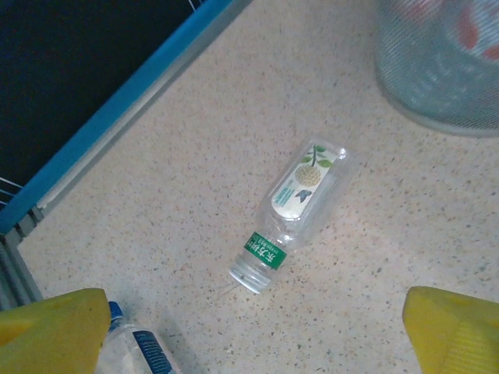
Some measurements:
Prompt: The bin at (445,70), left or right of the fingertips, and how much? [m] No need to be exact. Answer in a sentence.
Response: The side offset from the fingertips to the bin at (445,70) works out to 0.16 m right.

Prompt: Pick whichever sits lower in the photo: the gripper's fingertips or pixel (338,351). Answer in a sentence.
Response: Pixel (338,351) is lower in the photo.

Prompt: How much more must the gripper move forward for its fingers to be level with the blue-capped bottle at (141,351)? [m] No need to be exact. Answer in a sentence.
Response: The forward offset of the blue-capped bottle at (141,351) from the gripper's fingertips along the tool axis is 0.12 m.

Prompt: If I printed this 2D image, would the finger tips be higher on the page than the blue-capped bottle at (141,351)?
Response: Yes.

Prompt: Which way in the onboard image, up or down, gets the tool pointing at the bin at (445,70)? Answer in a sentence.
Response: To aim directly at the bin at (445,70), the end effector must shift, in its own camera frame, up.

